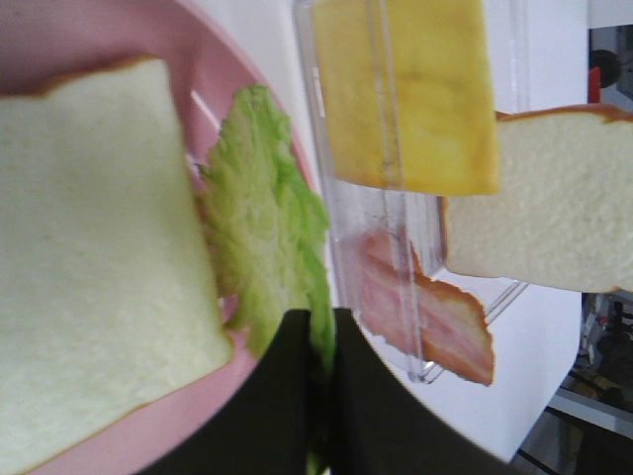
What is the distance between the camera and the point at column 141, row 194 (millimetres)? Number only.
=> 146
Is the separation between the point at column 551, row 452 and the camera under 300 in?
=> yes
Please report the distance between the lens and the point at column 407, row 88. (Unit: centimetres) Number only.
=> 18.7
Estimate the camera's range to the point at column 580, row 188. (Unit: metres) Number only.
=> 0.260
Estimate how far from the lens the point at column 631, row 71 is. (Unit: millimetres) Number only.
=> 2696
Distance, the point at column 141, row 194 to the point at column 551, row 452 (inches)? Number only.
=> 128.9
